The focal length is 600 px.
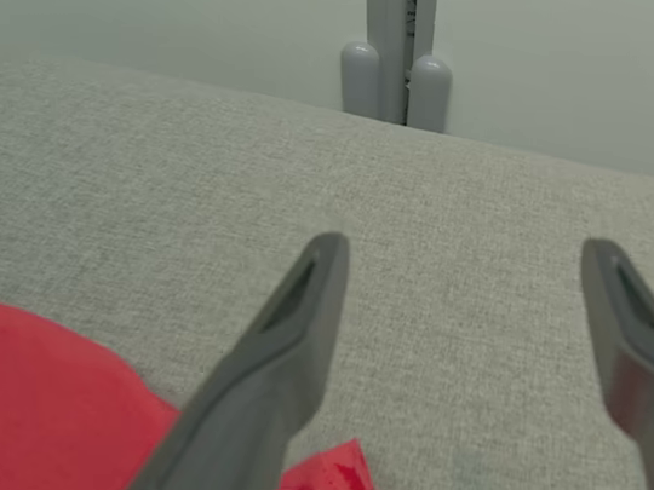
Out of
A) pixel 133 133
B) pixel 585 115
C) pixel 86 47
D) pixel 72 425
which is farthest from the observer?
pixel 86 47

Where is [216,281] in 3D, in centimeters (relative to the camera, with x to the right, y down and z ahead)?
(-3.8, 1.2, 22.3)

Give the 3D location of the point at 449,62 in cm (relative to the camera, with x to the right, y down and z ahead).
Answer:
(11.2, -17.2, 53.6)

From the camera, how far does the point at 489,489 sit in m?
0.166

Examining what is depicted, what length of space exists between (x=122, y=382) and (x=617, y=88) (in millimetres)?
470

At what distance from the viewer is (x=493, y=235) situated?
0.777 feet

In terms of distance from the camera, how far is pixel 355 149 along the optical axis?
0.285 metres

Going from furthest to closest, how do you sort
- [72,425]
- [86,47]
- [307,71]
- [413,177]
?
[86,47], [307,71], [413,177], [72,425]

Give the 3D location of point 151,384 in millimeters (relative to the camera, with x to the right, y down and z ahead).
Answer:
(-51, 42, 196)

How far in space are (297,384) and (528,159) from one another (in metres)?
0.239

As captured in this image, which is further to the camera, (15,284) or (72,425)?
(15,284)

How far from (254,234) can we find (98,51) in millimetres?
538

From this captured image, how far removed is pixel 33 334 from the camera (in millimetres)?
196

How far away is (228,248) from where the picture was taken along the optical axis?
0.770 ft

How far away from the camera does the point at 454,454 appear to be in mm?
174

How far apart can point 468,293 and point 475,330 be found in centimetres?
1.7

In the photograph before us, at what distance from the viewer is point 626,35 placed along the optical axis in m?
0.447

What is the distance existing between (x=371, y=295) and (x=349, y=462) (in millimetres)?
71

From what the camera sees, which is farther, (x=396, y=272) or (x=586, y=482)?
(x=396, y=272)

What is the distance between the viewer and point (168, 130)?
0.296 meters

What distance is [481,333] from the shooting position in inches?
7.96

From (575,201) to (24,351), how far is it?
8.37 inches
